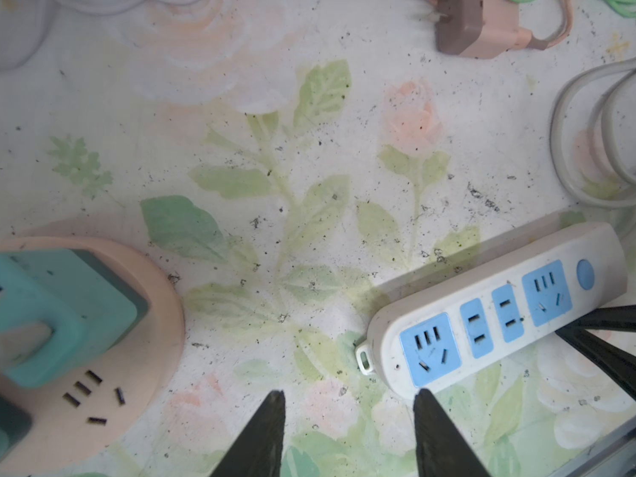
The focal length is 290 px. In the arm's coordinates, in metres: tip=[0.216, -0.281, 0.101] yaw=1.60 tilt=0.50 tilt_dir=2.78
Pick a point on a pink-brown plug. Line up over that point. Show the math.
Pink-brown plug: pixel (478, 30)
Spot straight below the gripper: (323, 328)
Gap right in the picture ~ 0.097 m
Gap up in the picture ~ 0.178 m
Picture right, in the arm's axes = (cos(yaw), sin(yaw)) = (cos(1.60), sin(1.60)) = (-0.029, 1.000)
Picture up, in the arm's axes = (-sin(yaw), cos(yaw)) = (-1.000, -0.029)
Move = gap right * picture right + gap up * picture up = 0.097 * (-0.029, 1.000) + 0.178 * (-1.000, -0.029) = (-0.181, 0.092) m
New position = tip + move = (0.216, -0.281) + (-0.181, 0.092) = (0.035, -0.189) m
Length of the move = sqrt((-0.181)**2 + 0.092**2) = 0.203 m
Lined up already (within 0.02 m)? 0.203 >= 0.02, so no
